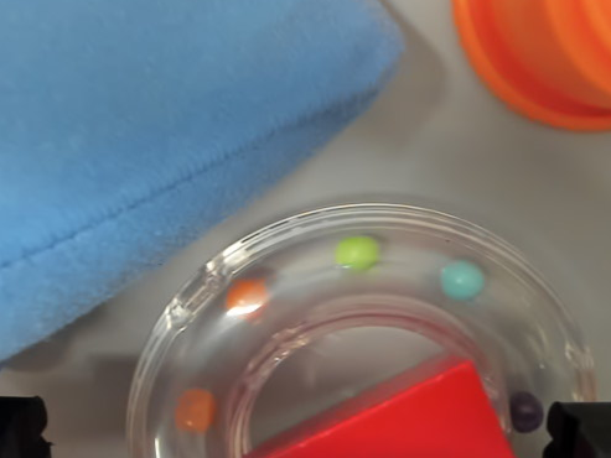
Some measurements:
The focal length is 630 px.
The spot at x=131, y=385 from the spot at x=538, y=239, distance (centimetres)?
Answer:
I get 8.2cm.
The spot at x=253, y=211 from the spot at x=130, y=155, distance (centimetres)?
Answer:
I get 4.0cm.
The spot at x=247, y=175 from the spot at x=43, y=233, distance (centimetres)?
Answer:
I get 2.8cm.
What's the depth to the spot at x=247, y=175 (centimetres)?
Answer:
About 8.6cm.
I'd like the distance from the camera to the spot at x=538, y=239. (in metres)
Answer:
Roughly 0.114m from the viewpoint.
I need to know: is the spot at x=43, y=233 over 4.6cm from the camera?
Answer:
Yes
